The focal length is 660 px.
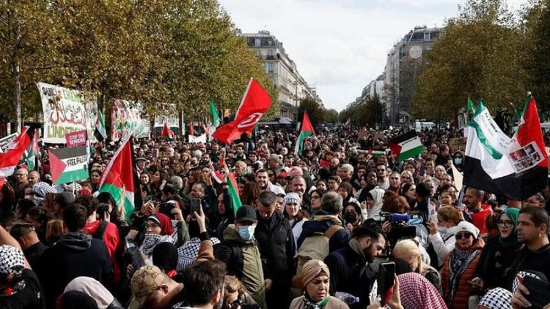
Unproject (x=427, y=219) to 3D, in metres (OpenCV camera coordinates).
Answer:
(1.78, 0.76, 7.73)

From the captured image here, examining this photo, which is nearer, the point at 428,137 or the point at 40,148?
the point at 40,148

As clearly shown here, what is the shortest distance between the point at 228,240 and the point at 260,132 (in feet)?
141

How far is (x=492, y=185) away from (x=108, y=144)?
63.0 ft

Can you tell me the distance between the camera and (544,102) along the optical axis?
2895 cm

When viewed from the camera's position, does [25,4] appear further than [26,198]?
Yes

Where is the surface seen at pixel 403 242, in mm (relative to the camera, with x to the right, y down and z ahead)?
(997, 683, 5141)

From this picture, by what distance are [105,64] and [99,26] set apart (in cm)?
130

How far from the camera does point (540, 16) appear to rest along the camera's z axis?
2847 cm

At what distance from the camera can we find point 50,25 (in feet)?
55.4

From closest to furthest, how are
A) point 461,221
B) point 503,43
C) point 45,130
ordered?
point 461,221
point 45,130
point 503,43

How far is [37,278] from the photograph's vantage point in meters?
4.80

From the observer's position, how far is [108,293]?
4.25m

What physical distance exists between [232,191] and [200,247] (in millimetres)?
2534

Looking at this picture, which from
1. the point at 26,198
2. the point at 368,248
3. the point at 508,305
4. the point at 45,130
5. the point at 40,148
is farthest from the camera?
the point at 40,148

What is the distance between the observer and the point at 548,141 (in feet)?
74.0

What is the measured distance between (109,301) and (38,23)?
1430 centimetres

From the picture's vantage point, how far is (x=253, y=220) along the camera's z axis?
228 inches

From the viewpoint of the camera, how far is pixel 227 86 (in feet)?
140

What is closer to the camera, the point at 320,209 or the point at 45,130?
the point at 320,209

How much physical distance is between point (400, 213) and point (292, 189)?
269 cm

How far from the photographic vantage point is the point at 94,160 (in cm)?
1611

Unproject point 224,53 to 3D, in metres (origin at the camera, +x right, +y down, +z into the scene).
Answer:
(-3.02, -6.08, 39.78)
